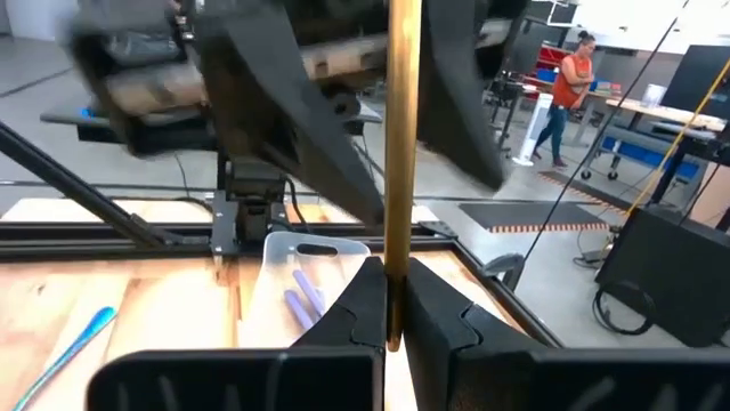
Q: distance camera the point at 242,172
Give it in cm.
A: I'd estimate 51.8 cm.
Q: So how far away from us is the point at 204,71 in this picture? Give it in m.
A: The point at 204,71 sits about 0.116 m away.
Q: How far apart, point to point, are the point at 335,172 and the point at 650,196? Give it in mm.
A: ~4007 mm
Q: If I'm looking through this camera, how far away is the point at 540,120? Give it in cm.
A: It's roughly 447.9 cm from the lens.
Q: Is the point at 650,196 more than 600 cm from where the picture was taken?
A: no
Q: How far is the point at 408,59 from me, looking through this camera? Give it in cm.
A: 8.0 cm from the camera.
